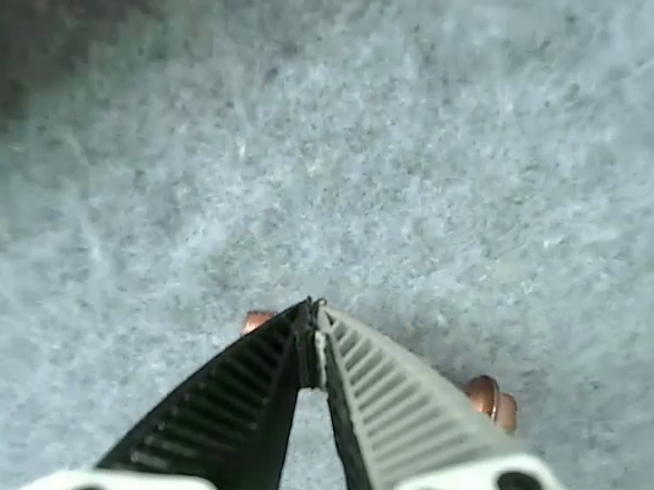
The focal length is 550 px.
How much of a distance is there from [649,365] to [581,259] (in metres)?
0.042

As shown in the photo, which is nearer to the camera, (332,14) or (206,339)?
(332,14)

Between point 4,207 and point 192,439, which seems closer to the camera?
point 192,439

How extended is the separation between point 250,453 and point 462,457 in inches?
1.27

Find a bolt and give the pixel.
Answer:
(490, 404)

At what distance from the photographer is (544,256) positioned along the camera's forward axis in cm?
13.0

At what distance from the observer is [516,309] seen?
0.138m

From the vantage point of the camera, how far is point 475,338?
14.4 cm

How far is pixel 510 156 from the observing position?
0.383 ft

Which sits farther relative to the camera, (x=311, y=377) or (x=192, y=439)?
(x=311, y=377)

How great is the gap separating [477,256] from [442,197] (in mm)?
18

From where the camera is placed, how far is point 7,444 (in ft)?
0.560

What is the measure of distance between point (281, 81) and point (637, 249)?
9.0 centimetres

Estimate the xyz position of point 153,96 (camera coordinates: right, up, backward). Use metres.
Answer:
(-0.035, 0.030, -0.113)

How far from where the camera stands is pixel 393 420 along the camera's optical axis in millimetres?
91

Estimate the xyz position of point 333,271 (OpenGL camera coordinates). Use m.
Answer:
(0.002, -0.006, -0.134)

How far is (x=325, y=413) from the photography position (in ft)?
0.523

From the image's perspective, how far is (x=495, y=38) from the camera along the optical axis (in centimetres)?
10.4
